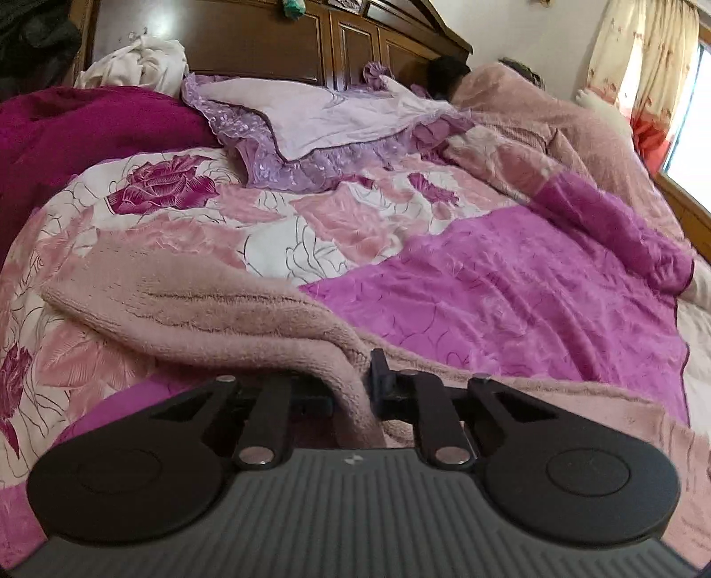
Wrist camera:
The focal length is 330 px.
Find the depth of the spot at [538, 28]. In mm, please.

Approximately 1790 millimeters

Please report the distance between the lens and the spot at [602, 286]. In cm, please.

Approximately 41.0 centimeters

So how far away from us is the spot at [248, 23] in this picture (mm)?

Approximately 623 millimeters

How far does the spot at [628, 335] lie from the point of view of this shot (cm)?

Approximately 32.1 centimeters

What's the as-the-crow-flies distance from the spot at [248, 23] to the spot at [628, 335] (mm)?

Approximately 1002 millimeters

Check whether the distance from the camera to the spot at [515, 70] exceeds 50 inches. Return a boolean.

True

